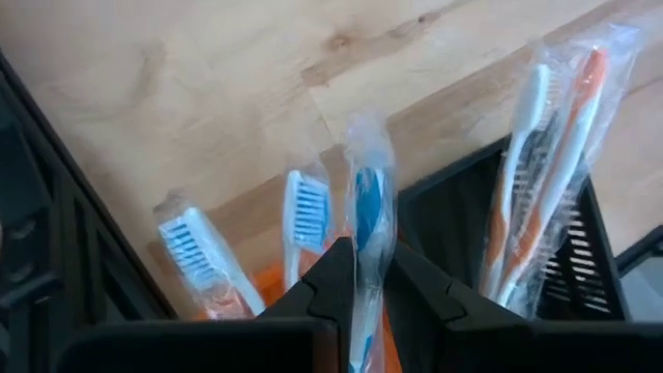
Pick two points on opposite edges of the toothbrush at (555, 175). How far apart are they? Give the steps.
Actual size ≈ 12.7 cm
Edges: (511, 293), (604, 50)
Size in pixels = √((604 - 511)² + (293 - 50)²) = 260 px
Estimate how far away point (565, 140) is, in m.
0.154
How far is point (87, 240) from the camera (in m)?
0.146
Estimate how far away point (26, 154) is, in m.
0.147
